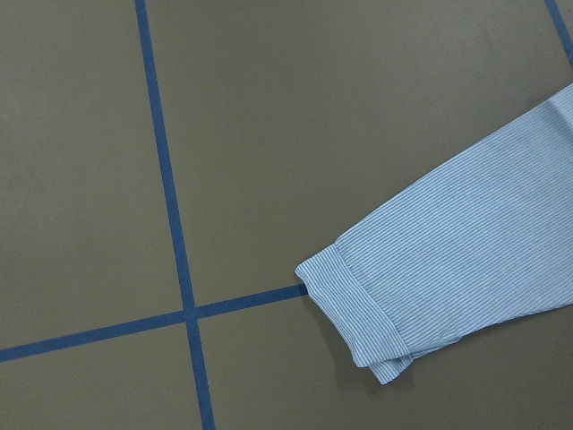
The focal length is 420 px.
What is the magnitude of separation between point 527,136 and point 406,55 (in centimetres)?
13.4

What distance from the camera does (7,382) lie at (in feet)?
1.106

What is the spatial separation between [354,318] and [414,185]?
0.421 ft

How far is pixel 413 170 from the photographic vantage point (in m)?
0.375

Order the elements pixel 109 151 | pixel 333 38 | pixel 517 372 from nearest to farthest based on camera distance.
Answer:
pixel 517 372, pixel 109 151, pixel 333 38

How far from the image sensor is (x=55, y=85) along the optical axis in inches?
15.43

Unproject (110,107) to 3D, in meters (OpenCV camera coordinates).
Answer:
(-0.164, -0.102, 0.387)

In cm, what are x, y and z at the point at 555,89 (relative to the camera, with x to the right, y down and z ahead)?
(25.4, -12.1, 39.2)

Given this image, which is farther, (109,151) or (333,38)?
(333,38)

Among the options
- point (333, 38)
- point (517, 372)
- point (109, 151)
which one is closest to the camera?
point (517, 372)

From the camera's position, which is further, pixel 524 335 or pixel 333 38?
pixel 333 38

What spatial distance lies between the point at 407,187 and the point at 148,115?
0.807 ft

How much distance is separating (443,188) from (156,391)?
29.7cm

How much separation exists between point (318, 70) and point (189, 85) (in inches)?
4.82

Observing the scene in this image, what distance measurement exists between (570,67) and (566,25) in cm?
4.6

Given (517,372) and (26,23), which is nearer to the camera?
(517,372)

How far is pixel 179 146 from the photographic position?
1.244ft

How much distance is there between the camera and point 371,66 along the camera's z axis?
396mm

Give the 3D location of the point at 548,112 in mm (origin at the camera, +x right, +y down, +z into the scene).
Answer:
(241, -97, 382)

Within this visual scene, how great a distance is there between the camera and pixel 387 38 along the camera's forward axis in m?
0.402

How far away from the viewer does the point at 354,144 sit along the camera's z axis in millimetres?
379

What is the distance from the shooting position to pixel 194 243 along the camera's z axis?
0.361 m

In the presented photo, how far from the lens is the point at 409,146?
379mm
